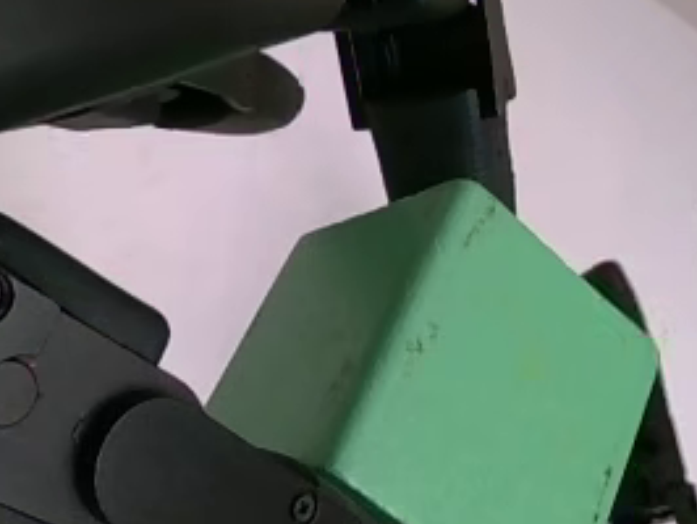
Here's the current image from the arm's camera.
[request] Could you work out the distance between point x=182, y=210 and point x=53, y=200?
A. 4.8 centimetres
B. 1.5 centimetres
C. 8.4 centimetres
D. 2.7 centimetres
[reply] A. 4.8 centimetres
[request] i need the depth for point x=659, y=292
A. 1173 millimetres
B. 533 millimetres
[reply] B. 533 millimetres
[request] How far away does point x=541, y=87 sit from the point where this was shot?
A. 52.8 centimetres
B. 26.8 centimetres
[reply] A. 52.8 centimetres
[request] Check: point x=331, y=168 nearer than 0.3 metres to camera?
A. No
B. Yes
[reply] A. No
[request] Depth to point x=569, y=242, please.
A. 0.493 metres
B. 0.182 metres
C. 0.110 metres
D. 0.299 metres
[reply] A. 0.493 metres
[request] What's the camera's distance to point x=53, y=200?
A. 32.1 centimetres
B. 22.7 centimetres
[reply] A. 32.1 centimetres
